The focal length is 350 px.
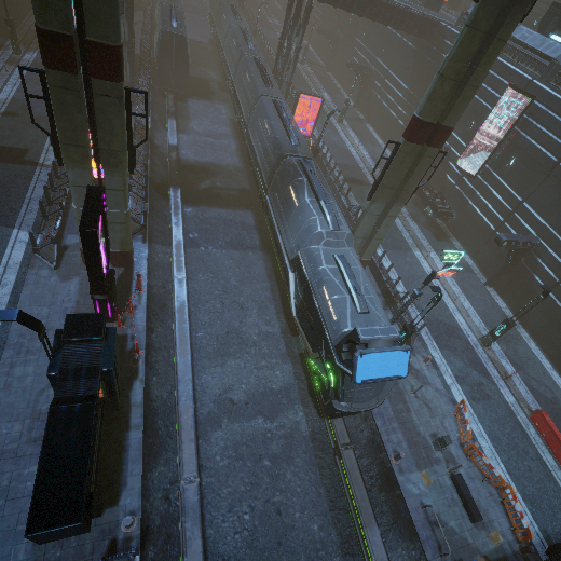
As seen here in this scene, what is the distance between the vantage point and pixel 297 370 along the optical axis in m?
18.1

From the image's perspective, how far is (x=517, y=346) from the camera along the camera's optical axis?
22164mm

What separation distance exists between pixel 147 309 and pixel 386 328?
11.3 m

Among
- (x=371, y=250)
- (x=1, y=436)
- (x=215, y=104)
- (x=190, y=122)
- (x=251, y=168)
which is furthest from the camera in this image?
(x=215, y=104)

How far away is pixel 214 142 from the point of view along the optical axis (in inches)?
1220

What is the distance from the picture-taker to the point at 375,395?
14828 millimetres

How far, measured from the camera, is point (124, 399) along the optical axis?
46.3ft

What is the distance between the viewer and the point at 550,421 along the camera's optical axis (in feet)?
58.2

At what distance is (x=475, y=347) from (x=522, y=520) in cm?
948

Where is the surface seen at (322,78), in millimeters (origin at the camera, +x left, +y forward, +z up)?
(-6041, 48665, 28823)

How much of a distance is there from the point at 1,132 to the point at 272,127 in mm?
16937

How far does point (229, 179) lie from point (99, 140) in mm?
15239

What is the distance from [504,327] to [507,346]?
2.62 metres

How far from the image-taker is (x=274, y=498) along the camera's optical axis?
552 inches

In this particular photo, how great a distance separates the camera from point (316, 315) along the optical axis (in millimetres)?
15596

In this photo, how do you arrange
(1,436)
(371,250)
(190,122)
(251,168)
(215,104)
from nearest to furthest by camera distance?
(1,436) < (371,250) < (251,168) < (190,122) < (215,104)

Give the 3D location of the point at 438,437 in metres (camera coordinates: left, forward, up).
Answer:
(-7.72, 16.36, -7.63)

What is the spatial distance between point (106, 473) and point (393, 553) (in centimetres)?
1136

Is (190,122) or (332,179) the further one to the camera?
(190,122)

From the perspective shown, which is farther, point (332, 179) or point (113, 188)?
point (332, 179)

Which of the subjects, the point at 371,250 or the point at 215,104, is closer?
the point at 371,250

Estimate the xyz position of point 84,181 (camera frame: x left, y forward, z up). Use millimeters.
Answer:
(7767, 14336, 3953)

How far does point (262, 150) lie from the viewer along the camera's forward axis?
85.5 feet
